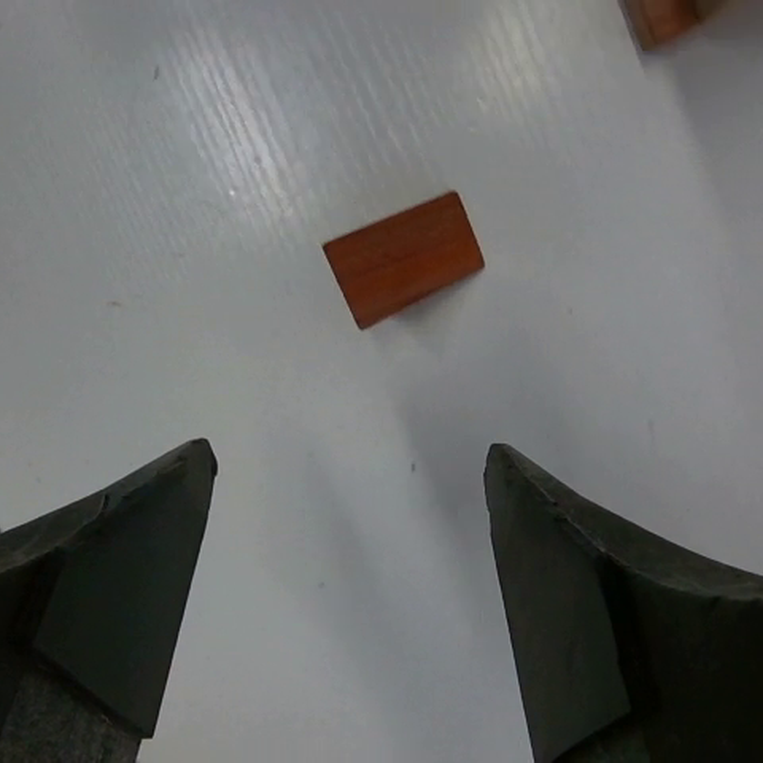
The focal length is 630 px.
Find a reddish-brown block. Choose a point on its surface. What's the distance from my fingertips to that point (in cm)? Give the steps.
Where the fingertips would meet: at (346, 455), depth: about 14.9 cm
Reddish-brown block: at (396, 261), depth: about 20.2 cm
Forward = object depth - fingertip depth = 20.2 - 14.9 = 5.3 cm
Right of the fingertips: about 1.4 cm
Down from the fingertips: about -5.6 cm
Distance = sqrt(forward^2 + right^2 + down^2) = sqrt(5.3^2 + 1.4^2 + (-5.6)^2) = 7.8 cm
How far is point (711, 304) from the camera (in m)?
0.215
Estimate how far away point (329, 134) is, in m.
0.221
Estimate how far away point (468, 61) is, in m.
0.208
